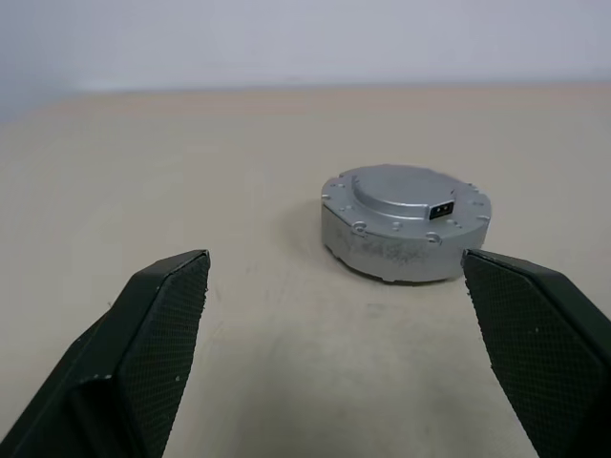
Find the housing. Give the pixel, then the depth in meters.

(408, 222), 0.183 m

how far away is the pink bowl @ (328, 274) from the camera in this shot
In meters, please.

I don't see any pink bowl in this image.

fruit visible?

Nope

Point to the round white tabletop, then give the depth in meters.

I can't answer that: there isn't a round white tabletop in the photo.

